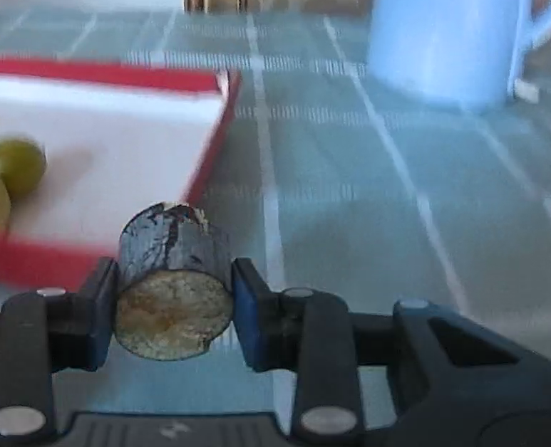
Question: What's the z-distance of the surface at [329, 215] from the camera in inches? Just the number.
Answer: 11

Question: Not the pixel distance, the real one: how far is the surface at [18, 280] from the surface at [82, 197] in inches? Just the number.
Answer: 3

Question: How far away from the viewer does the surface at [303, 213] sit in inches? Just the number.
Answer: 11

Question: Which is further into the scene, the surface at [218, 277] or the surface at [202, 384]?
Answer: surface at [202, 384]

